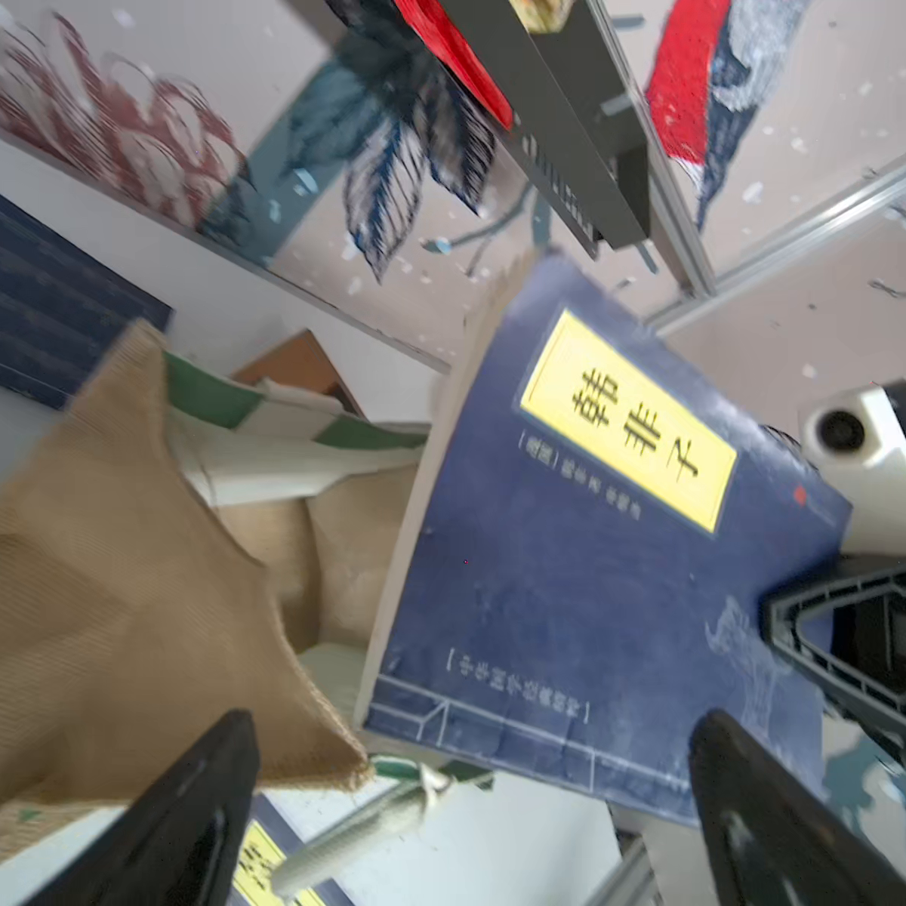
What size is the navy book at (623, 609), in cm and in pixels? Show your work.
True size: about 13.1 cm
Edges: (573, 788), (693, 368)
Size in pixels = sqrt((693 - 573)^2 + (788 - 368)^2) = 437 px
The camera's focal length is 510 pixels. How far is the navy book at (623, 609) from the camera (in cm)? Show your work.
Depth = focal length * true size / size in pixels = 510 * 13.1 / 437 = 15.3 cm
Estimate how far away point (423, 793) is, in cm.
21.8
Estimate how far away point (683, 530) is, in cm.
17.8
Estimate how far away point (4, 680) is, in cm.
27.9
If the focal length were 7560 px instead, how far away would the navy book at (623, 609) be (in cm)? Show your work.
Depth = focal length * true size / size in pixels = 7560 * 13.1 / 437 = 226.6 cm
